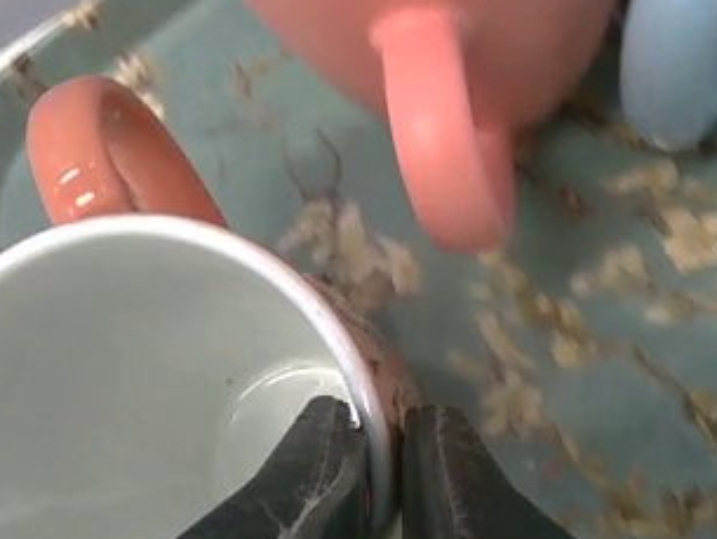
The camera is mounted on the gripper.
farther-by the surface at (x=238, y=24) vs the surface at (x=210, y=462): 9.8 centimetres
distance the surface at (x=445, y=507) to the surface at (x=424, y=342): 14.6 centimetres
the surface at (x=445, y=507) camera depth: 10.1 centimetres
